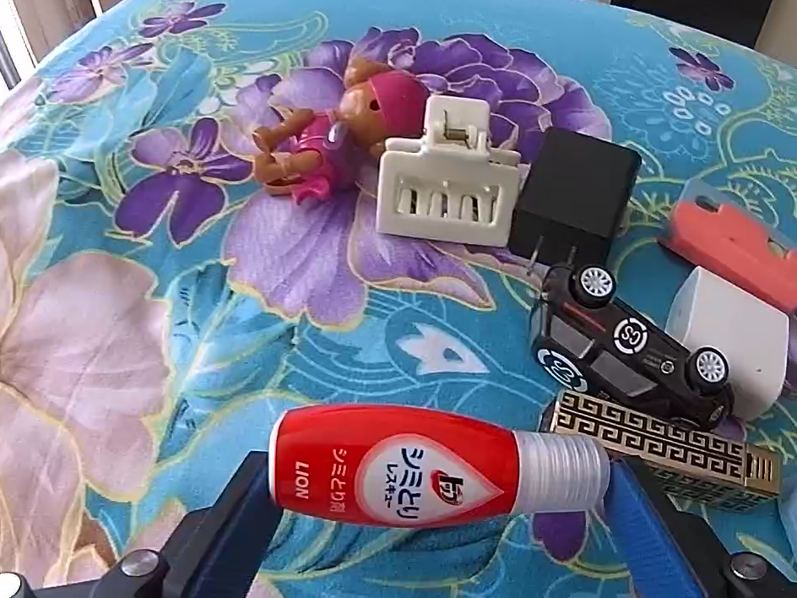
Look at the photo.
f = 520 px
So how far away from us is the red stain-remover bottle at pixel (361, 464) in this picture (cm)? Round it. 10cm
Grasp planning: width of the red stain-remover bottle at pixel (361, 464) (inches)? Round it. 1in
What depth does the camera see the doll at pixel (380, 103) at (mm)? 197mm
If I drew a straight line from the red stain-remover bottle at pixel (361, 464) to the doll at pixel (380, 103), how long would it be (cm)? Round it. 15cm
